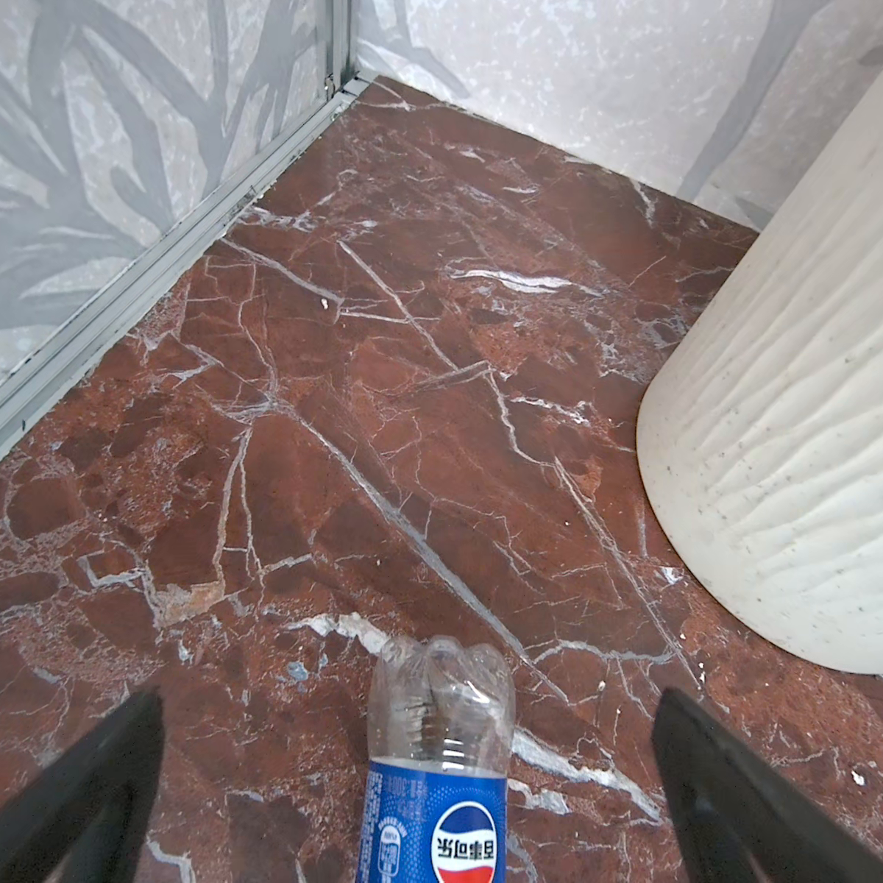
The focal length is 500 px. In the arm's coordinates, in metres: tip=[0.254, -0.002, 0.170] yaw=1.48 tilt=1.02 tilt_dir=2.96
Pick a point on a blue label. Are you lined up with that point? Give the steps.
Blue label: at (435, 820)
Spot straight below the gripper: (350, 747)
Offset right in the image: about 0.028 m
Offset up in the image: about -0.022 m
Image right, in the arm's axes = (cos(yaw), sin(yaw)) = (cos(1.48), sin(1.48)) = (0.091, 0.996)
Image up, in the arm's axes = (-sin(yaw), cos(yaw)) = (-0.996, 0.091)
Move = offset right * image right + offset up * image up = 0.028 * (0.091, 0.996) + (-0.022) * (-0.996, 0.091) = (0.024, 0.026) m
Goal = tip + move = (0.254, -0.002) + (0.024, 0.026) = (0.278, 0.024) m
Distance to move = sqrt(0.024^2 + 0.026^2) = 0.035 m
Lined up (within 0.02 m)? 0.035 >= 0.02, so no
